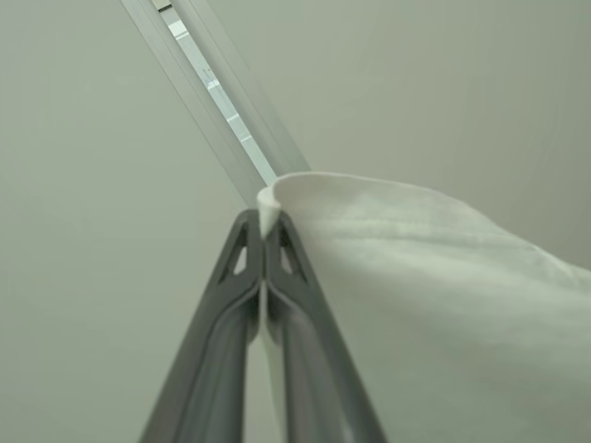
Calculate the distance from the point at 157,130 to the point at 7,84. Give it in centimetres. Around 17.2cm
Pick the nearer of the point at 206,70 and the point at 94,365. The point at 94,365
What's the distance between the point at 206,70 and the point at 94,365 (centimetres)? Around 34.8cm
From the camera, how far is the point at 157,130 (centimetres)? Around 44.4cm
What depth does the camera see the point at 226,124 at (centimetres)? Around 46.3cm
Depth reading at the point at 51,180 (centimetres)? Around 40.9cm
Depth of the point at 7,84 from the viewer (centimetres)? Around 40.4cm
